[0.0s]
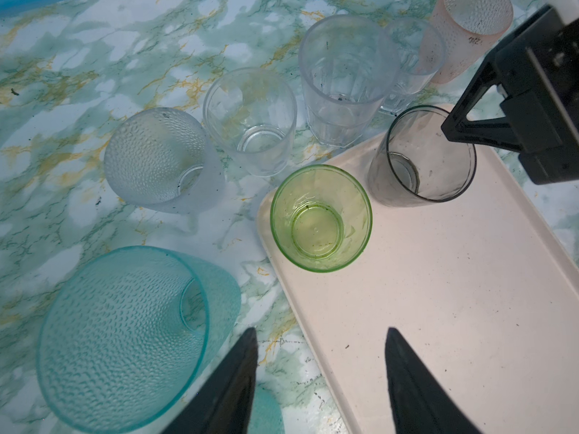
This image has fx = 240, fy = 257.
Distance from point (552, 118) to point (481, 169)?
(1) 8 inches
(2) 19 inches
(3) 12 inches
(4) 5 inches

(1)

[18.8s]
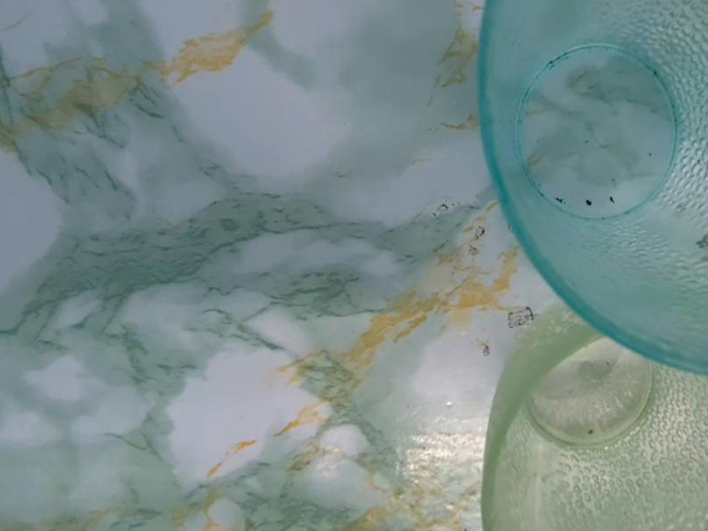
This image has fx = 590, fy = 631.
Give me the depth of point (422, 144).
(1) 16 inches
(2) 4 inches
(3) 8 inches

(3)

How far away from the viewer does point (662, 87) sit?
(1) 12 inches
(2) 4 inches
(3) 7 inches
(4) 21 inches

(3)

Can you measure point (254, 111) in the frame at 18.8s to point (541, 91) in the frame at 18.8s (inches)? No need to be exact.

4 inches

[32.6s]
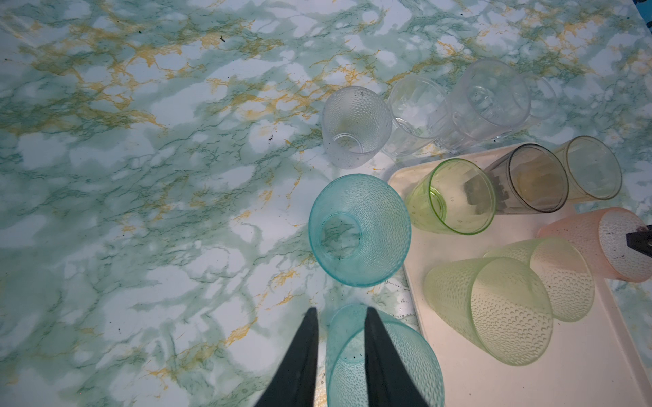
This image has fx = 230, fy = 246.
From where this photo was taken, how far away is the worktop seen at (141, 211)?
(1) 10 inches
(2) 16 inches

(1)

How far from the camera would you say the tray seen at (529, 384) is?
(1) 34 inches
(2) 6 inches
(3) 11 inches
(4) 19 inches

(3)

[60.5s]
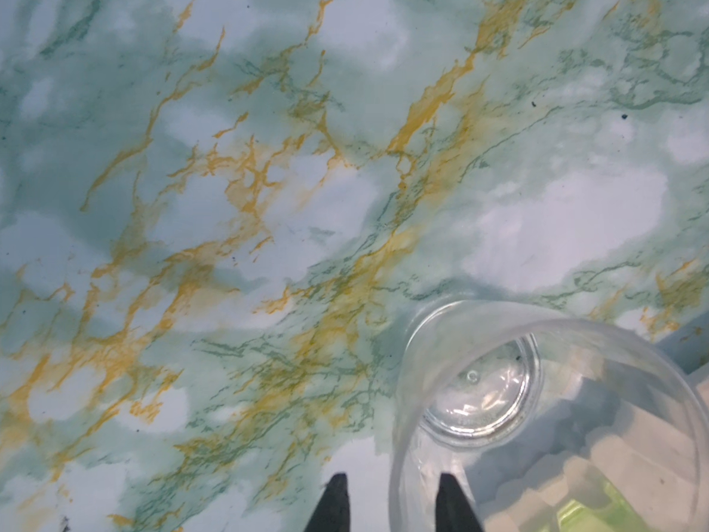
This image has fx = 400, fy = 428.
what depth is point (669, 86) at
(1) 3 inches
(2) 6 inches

(2)

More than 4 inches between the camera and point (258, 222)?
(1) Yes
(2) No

(1)

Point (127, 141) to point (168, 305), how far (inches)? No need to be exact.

2 inches

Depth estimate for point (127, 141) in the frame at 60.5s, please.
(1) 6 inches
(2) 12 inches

(1)

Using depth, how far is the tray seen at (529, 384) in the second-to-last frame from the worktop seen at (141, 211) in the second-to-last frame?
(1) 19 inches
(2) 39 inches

(1)

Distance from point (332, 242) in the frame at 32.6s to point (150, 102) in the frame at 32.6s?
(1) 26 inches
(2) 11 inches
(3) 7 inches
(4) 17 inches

(2)

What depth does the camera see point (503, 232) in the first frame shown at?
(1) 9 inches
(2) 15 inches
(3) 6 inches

(1)

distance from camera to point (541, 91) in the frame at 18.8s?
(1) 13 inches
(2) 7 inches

(2)

